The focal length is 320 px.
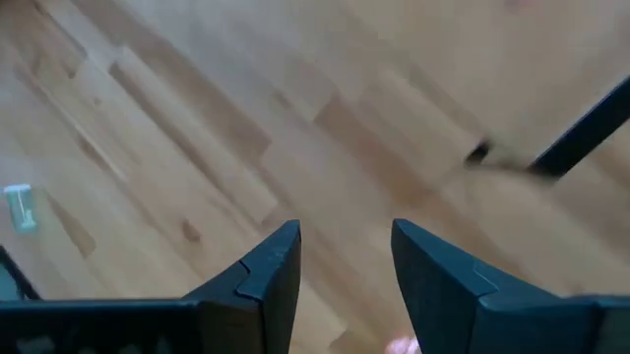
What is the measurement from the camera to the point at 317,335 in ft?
1.126

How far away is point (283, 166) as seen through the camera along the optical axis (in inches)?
13.49

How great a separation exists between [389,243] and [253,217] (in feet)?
0.490

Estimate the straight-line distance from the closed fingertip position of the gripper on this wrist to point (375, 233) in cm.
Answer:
22.0

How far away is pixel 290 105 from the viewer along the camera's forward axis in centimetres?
33.7

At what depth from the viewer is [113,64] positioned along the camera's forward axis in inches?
15.56

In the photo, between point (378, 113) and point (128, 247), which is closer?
point (378, 113)

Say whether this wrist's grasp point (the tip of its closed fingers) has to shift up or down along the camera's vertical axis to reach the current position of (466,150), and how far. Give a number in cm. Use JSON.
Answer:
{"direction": "up", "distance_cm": 4.3}

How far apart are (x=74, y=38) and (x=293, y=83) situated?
0.313 meters

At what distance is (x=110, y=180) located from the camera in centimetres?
40.6

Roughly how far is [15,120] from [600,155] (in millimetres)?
695

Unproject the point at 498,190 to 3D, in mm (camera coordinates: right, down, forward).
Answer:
(162, 12, 290)

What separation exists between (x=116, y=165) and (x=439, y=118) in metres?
0.387

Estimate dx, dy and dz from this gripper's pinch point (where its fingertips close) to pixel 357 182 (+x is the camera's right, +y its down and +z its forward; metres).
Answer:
(0.026, -0.013, 0.213)

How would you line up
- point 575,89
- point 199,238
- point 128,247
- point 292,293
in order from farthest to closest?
point 128,247, point 199,238, point 575,89, point 292,293

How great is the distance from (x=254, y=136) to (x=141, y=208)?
0.179 metres

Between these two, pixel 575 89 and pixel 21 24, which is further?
pixel 21 24

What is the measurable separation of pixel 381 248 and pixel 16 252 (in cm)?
52.3

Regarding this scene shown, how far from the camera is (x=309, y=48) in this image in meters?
0.328

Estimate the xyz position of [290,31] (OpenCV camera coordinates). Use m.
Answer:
(-0.032, -0.152, 0.332)

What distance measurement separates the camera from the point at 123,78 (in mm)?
392

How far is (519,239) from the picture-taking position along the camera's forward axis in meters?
0.288

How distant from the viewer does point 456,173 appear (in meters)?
0.298

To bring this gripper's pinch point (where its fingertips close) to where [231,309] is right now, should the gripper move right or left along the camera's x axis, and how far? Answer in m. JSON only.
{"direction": "left", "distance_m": 0.022}

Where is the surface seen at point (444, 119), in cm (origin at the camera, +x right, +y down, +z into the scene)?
(11.5, -5.4, 29.8)

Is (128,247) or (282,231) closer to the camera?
(282,231)

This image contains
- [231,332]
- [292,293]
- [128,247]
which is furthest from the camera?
[128,247]
